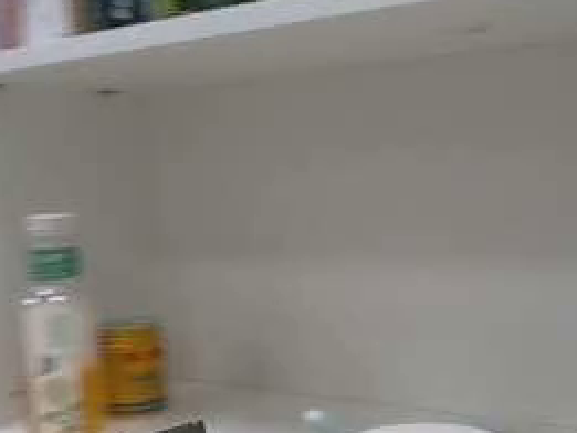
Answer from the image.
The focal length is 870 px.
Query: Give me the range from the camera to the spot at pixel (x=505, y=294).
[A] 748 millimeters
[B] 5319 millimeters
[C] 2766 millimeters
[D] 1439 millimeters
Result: A
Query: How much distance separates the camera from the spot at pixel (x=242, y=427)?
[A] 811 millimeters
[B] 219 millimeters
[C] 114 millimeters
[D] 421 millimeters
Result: A
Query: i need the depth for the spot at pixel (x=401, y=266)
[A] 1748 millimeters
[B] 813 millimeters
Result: B
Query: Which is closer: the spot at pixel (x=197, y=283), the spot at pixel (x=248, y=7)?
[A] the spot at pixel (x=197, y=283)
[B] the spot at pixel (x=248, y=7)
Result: B
